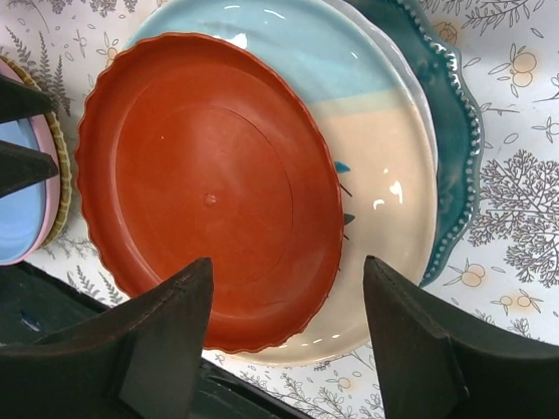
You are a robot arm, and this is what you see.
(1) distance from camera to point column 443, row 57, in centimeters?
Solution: Roughly 18.6 centimeters
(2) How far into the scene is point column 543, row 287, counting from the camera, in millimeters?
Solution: Roughly 213 millimeters
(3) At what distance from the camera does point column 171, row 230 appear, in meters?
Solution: Roughly 0.247 meters
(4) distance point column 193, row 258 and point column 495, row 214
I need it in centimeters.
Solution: Roughly 17.8 centimeters
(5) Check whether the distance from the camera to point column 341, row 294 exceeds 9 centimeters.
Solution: Yes
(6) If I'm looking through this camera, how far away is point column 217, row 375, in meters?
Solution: Roughly 0.346 meters
